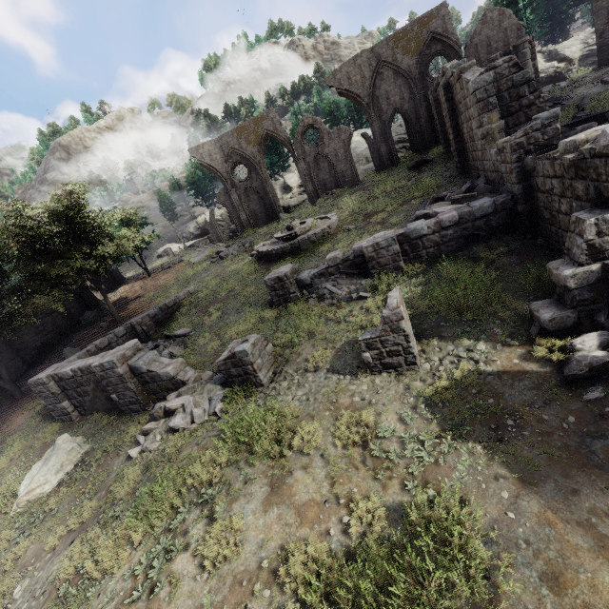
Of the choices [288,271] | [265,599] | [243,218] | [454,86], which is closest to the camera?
[265,599]

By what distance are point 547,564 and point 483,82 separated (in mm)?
15563

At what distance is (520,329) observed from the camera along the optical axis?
7.43 metres

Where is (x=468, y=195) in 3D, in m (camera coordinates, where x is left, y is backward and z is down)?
(-6.69, -12.41, -4.44)

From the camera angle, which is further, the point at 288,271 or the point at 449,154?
the point at 449,154

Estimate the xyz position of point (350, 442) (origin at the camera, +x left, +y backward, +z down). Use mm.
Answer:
(-1014, -6691, 3022)

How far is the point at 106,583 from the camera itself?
17.9ft

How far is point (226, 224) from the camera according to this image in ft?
163

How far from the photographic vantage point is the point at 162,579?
193 inches

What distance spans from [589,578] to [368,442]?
3.60 metres

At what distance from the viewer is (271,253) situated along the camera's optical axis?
1995cm

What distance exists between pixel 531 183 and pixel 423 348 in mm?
6423

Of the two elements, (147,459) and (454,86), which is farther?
(454,86)

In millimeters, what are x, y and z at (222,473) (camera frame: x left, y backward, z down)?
(1770, -6547, 3631)

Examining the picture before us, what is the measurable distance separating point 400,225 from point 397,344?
1014cm

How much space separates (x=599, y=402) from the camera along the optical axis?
5664 mm

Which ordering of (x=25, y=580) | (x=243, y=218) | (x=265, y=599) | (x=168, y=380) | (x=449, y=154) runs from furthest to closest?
(x=243, y=218) → (x=449, y=154) → (x=168, y=380) → (x=25, y=580) → (x=265, y=599)

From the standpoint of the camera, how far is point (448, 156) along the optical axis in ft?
72.2

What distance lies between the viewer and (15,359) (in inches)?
863

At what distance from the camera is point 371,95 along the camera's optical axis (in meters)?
27.4

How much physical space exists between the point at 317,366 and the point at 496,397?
474 cm

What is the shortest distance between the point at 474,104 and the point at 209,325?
52.6 feet

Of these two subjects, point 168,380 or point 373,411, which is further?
point 168,380
